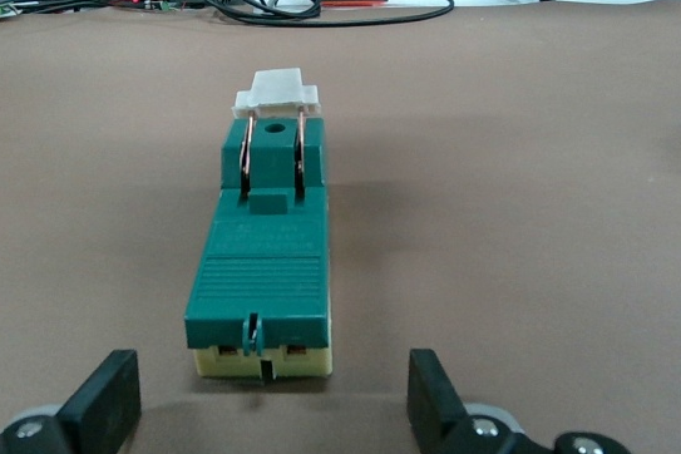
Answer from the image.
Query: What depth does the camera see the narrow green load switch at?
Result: Roughly 142 mm.
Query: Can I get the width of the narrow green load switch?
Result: Roughly 43 mm.
